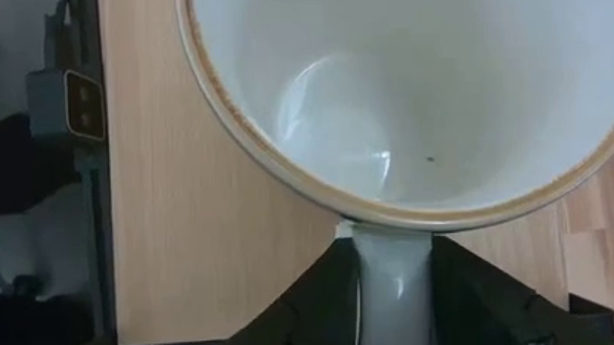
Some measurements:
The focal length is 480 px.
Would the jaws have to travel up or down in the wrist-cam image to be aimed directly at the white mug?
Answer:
up
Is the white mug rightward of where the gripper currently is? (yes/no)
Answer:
Yes
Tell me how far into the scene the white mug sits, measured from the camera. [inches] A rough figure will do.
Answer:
5
